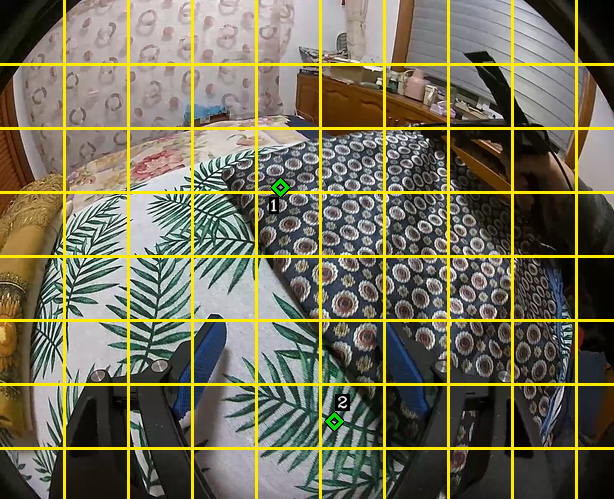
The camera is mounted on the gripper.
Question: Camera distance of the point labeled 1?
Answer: 187 mm.

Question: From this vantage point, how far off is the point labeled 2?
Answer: 97 mm.

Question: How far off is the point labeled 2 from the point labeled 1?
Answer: 169 mm.

